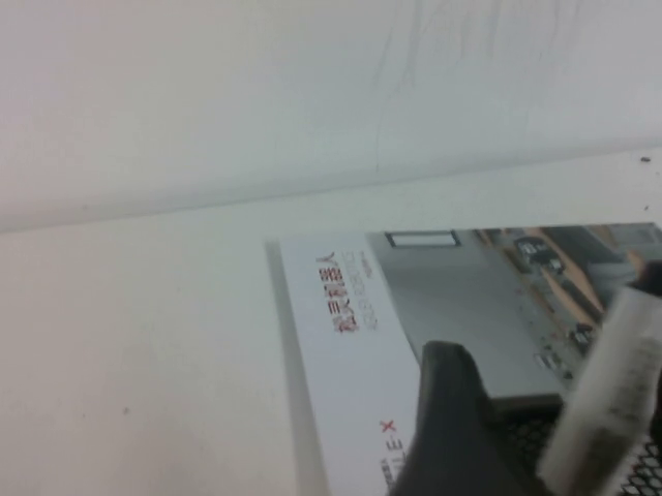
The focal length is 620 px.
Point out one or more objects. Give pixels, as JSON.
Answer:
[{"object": "pen", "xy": [610, 394]}]

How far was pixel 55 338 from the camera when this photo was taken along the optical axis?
0.298 m

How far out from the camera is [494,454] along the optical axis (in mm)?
72

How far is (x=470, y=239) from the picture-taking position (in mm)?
390

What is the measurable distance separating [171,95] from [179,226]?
77mm

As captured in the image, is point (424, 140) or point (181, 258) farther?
point (424, 140)

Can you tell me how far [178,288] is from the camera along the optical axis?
1.100 ft

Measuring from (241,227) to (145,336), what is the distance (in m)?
0.108

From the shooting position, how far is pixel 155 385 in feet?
0.912

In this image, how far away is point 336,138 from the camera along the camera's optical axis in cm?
42.6

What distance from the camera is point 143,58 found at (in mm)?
351

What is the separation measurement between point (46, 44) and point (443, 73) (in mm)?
247

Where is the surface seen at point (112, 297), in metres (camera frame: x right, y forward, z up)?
(-0.110, 0.326, -0.021)

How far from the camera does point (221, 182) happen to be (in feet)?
1.365

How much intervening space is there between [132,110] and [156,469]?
0.697ft

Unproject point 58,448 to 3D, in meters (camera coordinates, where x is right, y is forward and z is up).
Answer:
(-0.104, 0.248, -0.076)

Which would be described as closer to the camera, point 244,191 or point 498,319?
point 498,319
